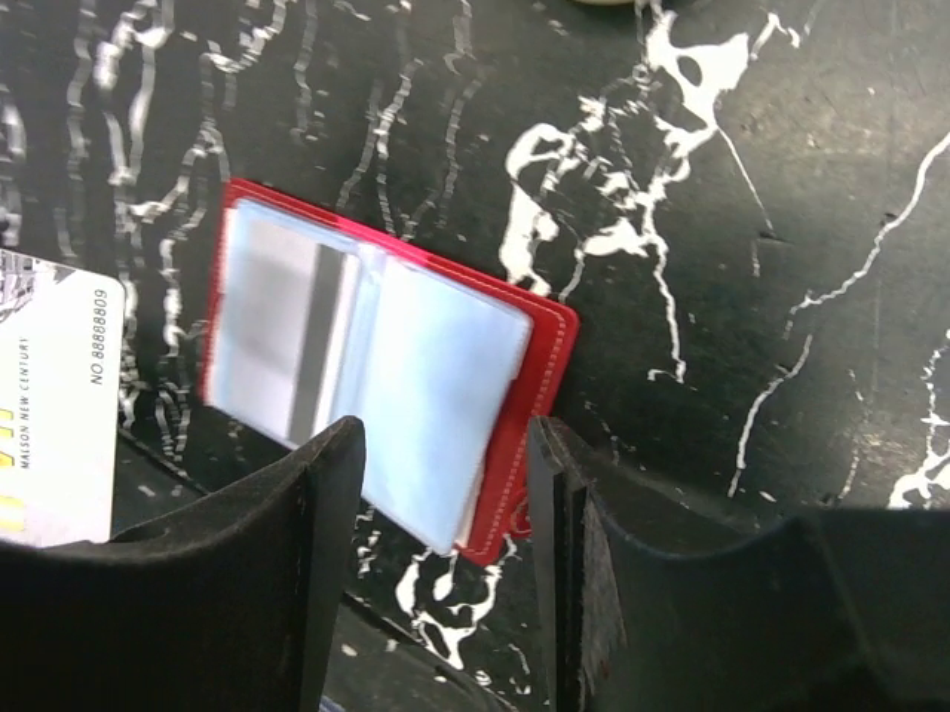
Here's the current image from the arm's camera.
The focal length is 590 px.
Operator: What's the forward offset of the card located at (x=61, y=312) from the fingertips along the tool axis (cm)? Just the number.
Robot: 1.1
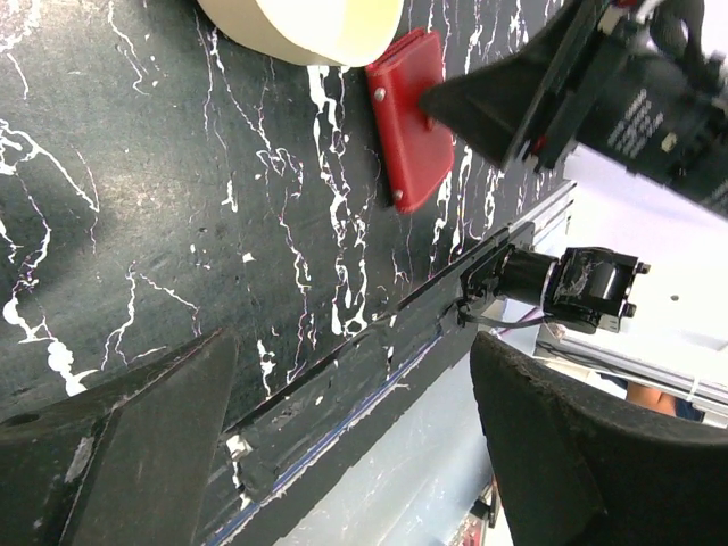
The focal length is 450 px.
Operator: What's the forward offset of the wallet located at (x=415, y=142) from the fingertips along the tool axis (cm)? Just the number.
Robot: 18.5
